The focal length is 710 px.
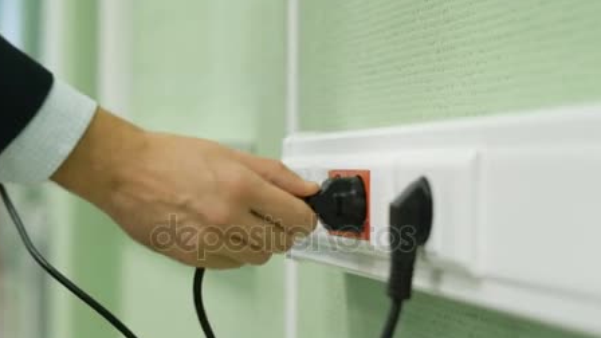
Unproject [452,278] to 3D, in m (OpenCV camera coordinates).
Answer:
(0.09, 0.06, 0.40)

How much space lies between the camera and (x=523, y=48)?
16.2 inches

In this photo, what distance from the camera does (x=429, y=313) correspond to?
1.61 feet

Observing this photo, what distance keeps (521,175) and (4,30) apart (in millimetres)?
4470

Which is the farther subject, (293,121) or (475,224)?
(293,121)

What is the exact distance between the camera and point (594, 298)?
30 centimetres

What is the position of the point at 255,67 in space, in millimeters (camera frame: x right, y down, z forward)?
(-49, -110, 768)

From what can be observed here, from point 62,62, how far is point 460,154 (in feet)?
2.91

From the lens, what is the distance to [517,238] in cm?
34

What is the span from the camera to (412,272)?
41 centimetres

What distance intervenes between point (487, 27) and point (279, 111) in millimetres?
319

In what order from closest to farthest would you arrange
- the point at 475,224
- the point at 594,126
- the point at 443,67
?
the point at 594,126 → the point at 475,224 → the point at 443,67

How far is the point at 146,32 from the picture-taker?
42.3 inches

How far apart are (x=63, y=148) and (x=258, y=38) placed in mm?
333

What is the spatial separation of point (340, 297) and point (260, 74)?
0.88 feet

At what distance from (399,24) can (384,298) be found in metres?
0.21

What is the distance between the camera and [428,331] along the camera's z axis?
1.62 ft

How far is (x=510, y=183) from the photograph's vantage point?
0.35m

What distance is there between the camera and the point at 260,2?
0.76 m

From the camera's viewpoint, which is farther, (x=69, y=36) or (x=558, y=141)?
(x=69, y=36)

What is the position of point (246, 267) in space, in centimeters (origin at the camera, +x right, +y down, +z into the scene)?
(-6, 11, 79)

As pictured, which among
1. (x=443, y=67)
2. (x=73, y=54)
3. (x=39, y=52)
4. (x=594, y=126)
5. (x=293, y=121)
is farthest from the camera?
(x=39, y=52)
